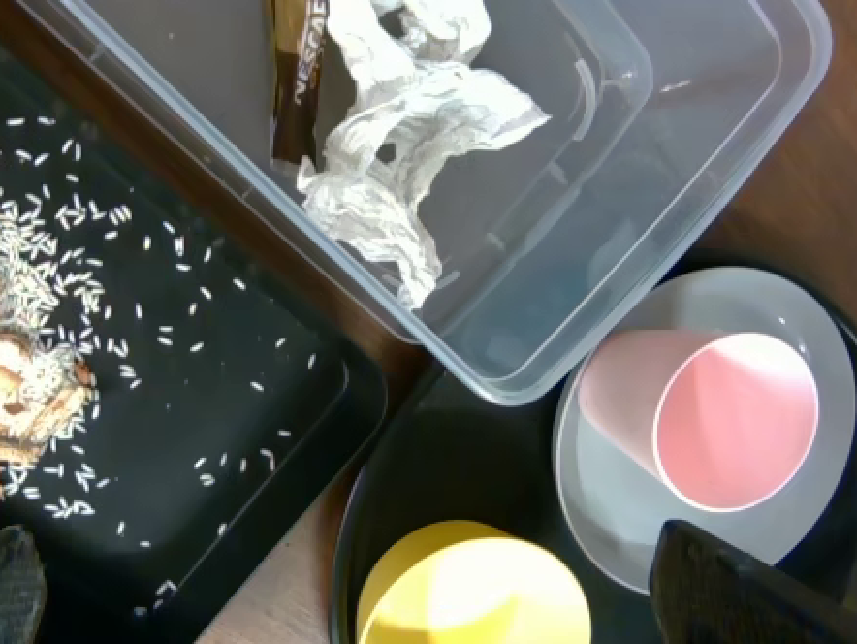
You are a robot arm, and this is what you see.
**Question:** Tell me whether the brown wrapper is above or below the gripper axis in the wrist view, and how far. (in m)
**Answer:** 0.068 up

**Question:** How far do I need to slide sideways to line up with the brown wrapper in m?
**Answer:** 0.024 left

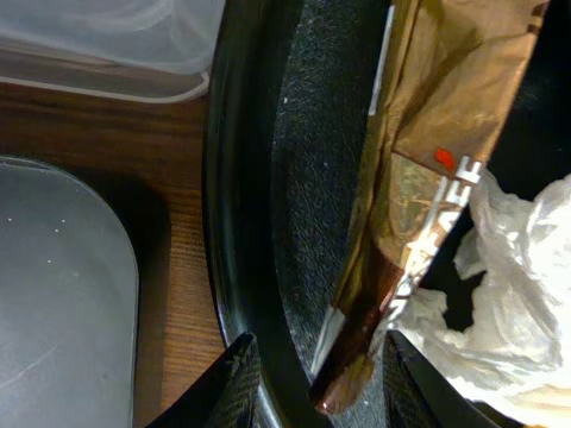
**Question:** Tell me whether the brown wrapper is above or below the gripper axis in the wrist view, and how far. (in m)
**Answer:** 0.069 up

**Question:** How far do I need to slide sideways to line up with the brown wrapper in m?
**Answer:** 0.033 right

